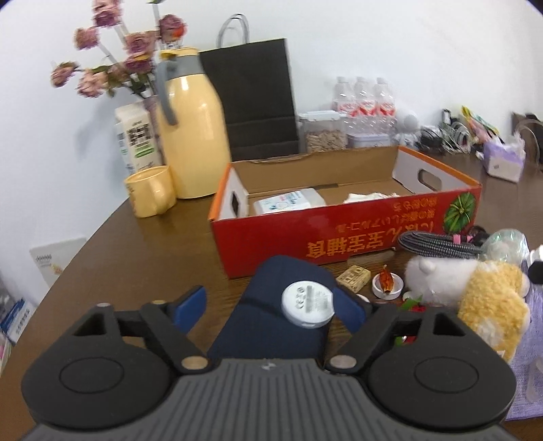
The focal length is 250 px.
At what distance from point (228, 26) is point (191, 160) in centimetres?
43.4

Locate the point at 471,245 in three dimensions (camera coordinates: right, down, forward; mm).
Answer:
(178, 16, 171)

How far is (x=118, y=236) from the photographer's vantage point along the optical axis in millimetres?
400

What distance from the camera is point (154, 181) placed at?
0.416 metres

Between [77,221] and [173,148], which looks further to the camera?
[77,221]

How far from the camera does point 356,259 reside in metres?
0.265

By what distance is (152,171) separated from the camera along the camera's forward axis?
49.7cm

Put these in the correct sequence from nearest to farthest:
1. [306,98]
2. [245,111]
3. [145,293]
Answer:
[145,293] < [245,111] < [306,98]

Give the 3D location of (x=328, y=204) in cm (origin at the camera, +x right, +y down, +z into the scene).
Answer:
(9.4, -3.7, 40.1)

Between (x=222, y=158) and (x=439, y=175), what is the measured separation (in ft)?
1.325

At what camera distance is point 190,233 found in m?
0.373

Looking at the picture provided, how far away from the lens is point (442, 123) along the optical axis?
0.679 meters

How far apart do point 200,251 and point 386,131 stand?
2.081 ft

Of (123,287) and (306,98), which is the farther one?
(306,98)

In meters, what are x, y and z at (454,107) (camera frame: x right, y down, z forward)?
(0.678, -0.439, 0.669)

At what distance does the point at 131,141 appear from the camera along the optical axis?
1.630ft

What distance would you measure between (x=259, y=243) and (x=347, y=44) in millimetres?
687

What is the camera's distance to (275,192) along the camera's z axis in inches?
18.00

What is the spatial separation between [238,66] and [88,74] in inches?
14.03

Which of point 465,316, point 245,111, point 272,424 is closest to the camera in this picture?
point 272,424

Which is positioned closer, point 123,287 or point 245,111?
point 123,287

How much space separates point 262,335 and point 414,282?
0.430ft

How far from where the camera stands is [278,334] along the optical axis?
16.2 cm
